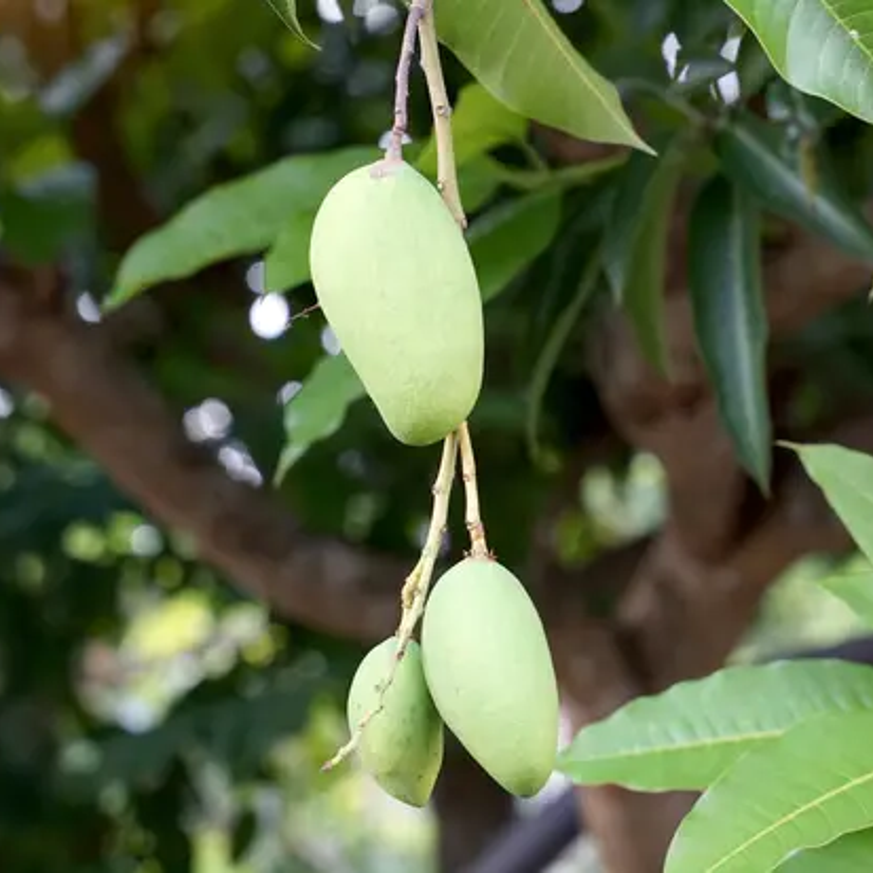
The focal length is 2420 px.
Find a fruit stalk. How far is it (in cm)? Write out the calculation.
Position in the image: (415, 590)
Edges: (330, 768), (457, 442)
Size in the image = sqrt((457 - 330)^2 + (768 - 442)^2) = 350 px
Real size: about 14.0 cm
Depth = focal length * real size / size in the image = 2420 * 14.0 / 350 = 96.8 cm
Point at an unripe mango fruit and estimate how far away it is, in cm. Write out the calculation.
Position in the image: (400, 299)
Edges: (364, 168), (440, 438)
Size in the image = sqrt((440 - 364)^2 + (438 - 168)^2) = 280 px
Real size: about 10.5 cm
Depth = focal length * real size / size in the image = 2420 * 10.5 / 280 = 90.8 cm
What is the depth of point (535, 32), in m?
1.068
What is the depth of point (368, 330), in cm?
90.8
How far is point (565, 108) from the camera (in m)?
1.099
